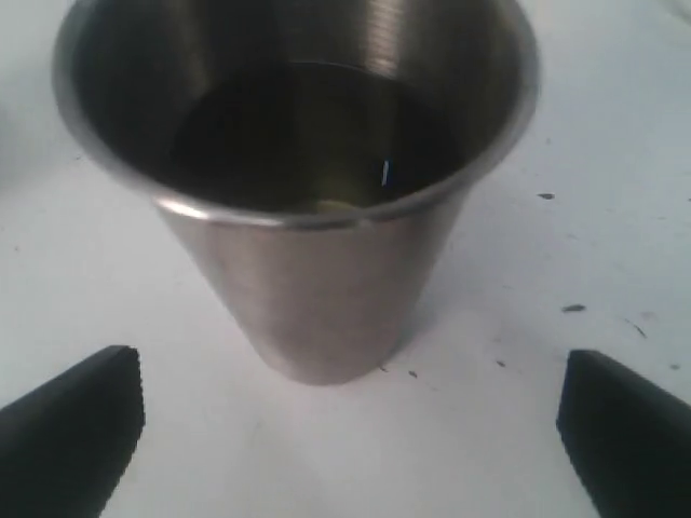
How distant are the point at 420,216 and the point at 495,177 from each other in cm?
16.4

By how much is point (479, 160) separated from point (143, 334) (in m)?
0.154

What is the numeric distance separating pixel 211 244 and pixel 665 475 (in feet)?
0.276

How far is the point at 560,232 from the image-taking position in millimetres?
224

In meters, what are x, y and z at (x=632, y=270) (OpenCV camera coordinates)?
(0.115, 0.014, 0.214)

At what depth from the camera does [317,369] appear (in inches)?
6.56

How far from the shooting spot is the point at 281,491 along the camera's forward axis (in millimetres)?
168

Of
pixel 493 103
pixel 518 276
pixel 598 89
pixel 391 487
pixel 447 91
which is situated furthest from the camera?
pixel 598 89

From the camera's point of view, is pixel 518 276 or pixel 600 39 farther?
pixel 600 39

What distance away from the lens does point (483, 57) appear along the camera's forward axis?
0.398 ft

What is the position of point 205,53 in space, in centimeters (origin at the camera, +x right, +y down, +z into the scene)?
(-3.6, -4.8, 14.1)

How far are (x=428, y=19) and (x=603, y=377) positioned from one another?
91 millimetres

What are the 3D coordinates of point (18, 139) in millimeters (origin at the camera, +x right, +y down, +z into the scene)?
(-151, -44, 250)

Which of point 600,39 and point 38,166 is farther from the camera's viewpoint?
point 600,39

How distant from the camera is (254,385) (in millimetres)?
186

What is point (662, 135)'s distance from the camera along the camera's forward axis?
0.839 feet

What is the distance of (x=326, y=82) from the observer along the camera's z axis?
0.162 meters

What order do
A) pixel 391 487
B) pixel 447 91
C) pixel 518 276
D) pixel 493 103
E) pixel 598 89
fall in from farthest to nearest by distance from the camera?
pixel 598 89, pixel 518 276, pixel 391 487, pixel 447 91, pixel 493 103

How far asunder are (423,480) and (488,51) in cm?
12.9

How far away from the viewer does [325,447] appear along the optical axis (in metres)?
0.175

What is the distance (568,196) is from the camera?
23.5 centimetres

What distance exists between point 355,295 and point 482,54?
62 mm

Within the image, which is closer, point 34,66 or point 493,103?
point 493,103
